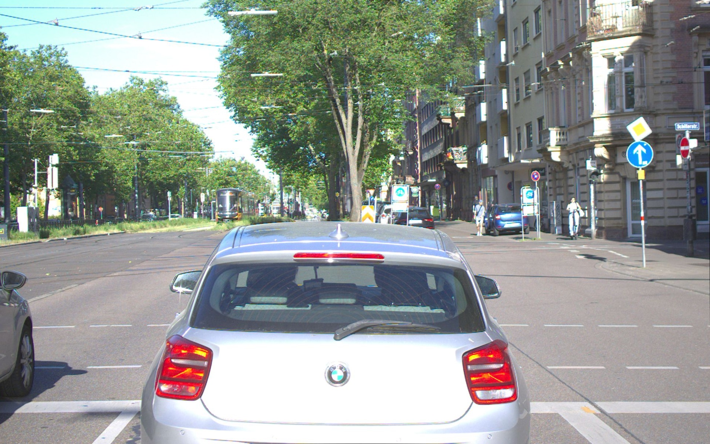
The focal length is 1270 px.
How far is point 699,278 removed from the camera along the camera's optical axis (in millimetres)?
24966

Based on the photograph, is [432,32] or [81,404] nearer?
[81,404]

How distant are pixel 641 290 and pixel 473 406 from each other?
18.2 meters

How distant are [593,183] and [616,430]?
150ft

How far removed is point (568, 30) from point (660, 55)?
11.2 metres

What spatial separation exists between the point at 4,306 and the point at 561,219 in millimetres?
51972

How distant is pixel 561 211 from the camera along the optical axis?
6181 centimetres

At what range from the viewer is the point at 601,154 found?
51.6 m

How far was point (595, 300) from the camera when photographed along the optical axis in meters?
20.0

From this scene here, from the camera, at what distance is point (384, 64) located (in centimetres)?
6591

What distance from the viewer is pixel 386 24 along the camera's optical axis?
208 feet

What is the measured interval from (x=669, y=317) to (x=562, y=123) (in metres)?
44.7

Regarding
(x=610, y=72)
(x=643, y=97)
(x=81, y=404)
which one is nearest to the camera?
(x=81, y=404)

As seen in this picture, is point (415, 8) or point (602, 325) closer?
point (602, 325)

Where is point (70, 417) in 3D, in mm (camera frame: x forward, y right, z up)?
(9058, -2016, -1417)

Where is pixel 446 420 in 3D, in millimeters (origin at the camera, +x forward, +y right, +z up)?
(5121, 379, -816)

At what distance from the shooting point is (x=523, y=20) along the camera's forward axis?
73.0m

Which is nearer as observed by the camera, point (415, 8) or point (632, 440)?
point (632, 440)

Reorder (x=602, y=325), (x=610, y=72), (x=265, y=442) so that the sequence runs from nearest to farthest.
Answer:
(x=265, y=442), (x=602, y=325), (x=610, y=72)

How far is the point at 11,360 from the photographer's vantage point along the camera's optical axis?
355 inches

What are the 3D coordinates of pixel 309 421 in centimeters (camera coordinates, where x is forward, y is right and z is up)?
(557, -19, -89)

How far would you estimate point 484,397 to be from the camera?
5091 mm

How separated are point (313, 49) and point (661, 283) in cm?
3878
